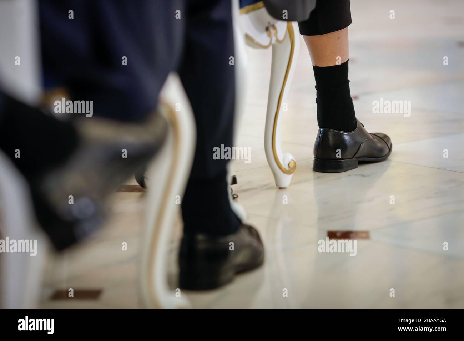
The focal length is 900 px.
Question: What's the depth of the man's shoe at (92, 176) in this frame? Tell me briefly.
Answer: About 1.31 metres.

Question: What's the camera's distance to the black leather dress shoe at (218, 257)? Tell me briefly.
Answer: About 1.80 metres from the camera.

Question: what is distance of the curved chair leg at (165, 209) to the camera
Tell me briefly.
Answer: Approximately 1.53 metres.

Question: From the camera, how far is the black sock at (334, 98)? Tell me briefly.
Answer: About 2.56 metres from the camera.

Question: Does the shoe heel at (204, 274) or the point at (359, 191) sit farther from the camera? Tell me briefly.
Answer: My answer is the point at (359, 191).

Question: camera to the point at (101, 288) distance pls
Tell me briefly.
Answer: Close to 1.81 metres.

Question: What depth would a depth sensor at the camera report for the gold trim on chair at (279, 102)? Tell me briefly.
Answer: 2.40 metres.

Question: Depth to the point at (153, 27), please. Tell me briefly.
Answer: That's 1.41 metres.

